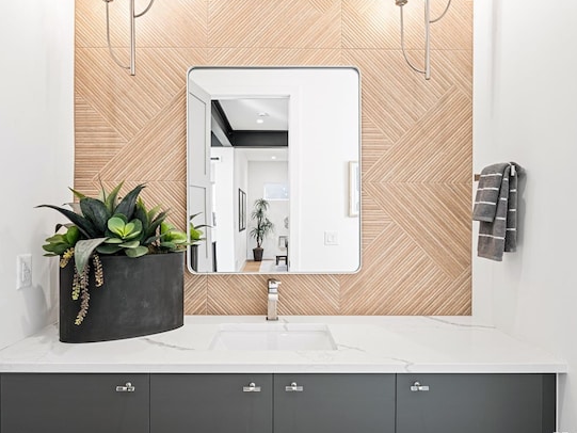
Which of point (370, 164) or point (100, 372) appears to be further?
point (370, 164)

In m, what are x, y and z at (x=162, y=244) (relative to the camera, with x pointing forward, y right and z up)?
(1.61, -0.42, -0.09)

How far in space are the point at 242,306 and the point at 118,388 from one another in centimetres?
69

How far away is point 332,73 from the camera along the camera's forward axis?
1900mm

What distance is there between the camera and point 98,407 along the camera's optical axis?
1.30 m

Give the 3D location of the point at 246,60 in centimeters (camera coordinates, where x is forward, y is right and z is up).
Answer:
(190, -16, 61)

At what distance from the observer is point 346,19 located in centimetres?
191

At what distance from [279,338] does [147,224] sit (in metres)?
0.63

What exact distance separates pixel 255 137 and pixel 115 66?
62 centimetres

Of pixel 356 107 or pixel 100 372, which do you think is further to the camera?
pixel 356 107

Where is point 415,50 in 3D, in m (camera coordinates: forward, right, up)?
(1.91, 0.50, 0.65)

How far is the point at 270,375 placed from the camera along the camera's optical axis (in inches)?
51.1

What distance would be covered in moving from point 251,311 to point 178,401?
648 millimetres

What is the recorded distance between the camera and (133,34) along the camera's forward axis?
67.8 inches

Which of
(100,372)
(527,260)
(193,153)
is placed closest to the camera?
(100,372)

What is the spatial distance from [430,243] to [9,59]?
1587 millimetres

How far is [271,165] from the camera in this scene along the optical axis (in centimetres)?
185

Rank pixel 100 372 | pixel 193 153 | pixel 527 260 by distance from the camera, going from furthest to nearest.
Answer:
pixel 193 153
pixel 527 260
pixel 100 372

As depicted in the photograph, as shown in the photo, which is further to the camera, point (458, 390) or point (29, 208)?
point (29, 208)

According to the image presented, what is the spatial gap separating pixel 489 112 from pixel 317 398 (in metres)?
1.19

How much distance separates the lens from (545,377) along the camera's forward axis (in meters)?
1.31

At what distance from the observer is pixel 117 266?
1.48m

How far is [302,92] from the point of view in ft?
6.20
